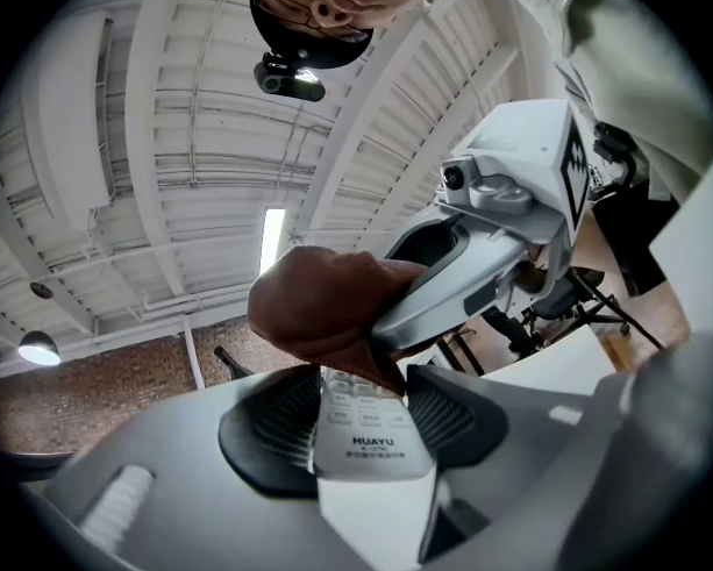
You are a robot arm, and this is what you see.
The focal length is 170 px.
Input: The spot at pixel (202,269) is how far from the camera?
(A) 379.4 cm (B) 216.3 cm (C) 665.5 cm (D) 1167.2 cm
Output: B
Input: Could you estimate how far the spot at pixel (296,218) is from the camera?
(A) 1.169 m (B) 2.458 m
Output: B
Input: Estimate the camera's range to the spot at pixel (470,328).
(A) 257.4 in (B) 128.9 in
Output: B
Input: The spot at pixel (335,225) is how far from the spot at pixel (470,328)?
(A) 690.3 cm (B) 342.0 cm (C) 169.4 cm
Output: B
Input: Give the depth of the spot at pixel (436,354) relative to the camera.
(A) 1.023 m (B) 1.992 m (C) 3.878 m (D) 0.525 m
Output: A
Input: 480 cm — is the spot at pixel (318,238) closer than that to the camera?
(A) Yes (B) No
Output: A
